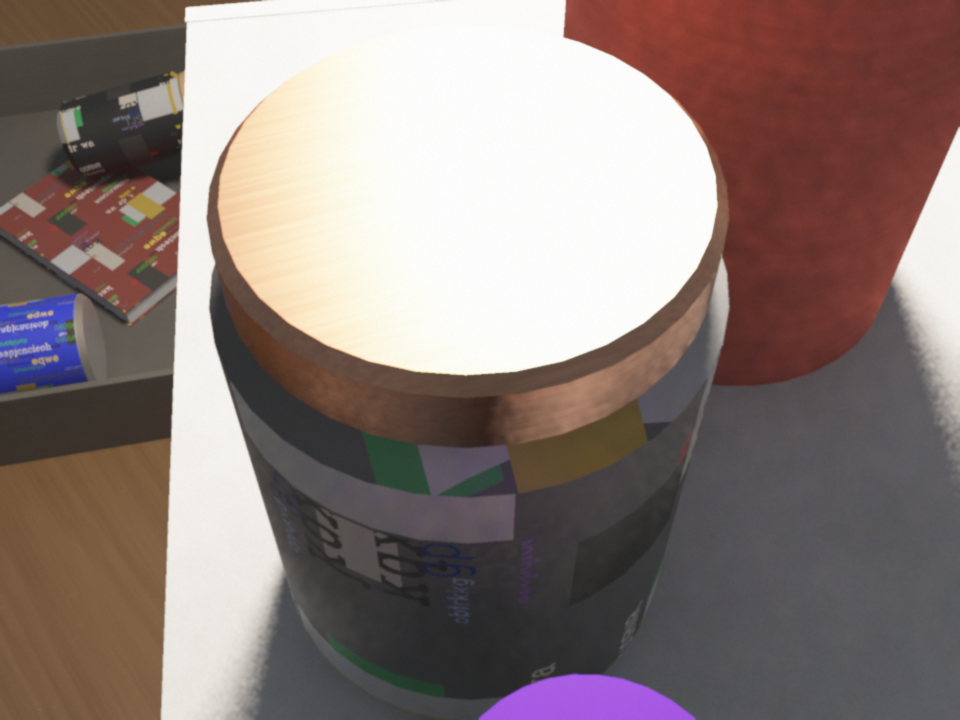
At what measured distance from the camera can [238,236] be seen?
14.6cm

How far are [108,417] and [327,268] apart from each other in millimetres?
699

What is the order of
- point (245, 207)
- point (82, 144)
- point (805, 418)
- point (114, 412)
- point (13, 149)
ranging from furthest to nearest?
1. point (13, 149)
2. point (82, 144)
3. point (114, 412)
4. point (805, 418)
5. point (245, 207)

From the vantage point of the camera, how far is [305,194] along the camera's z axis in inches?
5.94

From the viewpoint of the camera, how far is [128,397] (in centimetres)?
78.2

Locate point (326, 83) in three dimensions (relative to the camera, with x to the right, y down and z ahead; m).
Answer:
(-0.023, -0.041, 0.165)

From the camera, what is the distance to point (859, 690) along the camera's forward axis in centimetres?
22.1

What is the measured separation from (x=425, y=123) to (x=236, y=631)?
121 mm

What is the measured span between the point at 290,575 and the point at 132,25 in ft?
3.464

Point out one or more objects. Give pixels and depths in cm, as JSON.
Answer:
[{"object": "book", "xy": [101, 236], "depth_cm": 92.7}]

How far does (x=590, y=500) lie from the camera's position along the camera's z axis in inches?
6.04

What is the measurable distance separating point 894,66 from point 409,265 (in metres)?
0.103

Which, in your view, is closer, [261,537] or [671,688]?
[671,688]

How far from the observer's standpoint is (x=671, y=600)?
0.233 m

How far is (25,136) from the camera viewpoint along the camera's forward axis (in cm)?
102.8

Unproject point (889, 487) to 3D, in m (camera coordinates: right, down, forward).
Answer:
(0.092, 0.029, 0.250)

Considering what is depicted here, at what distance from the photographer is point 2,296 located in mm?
910

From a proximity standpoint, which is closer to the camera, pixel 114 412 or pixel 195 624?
pixel 195 624
